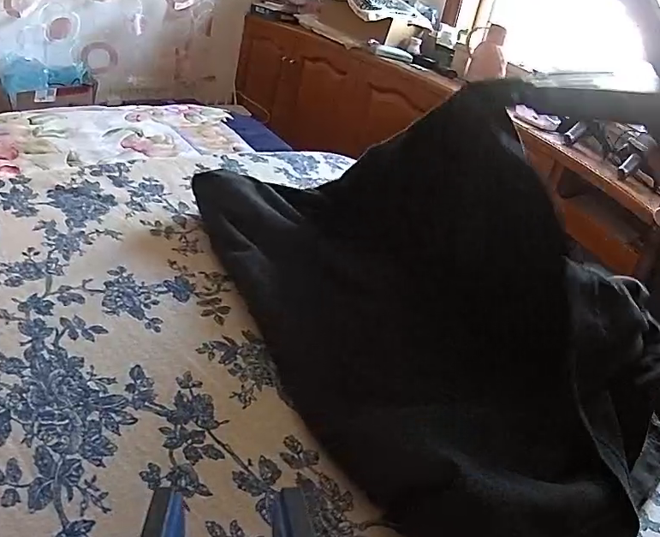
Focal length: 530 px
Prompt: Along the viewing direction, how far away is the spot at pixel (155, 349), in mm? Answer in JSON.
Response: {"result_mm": 255}

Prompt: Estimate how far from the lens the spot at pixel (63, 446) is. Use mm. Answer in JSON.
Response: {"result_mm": 191}

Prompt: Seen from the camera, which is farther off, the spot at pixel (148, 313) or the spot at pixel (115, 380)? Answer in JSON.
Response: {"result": "spot at pixel (148, 313)"}

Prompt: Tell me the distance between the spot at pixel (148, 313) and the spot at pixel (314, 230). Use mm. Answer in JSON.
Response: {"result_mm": 120}

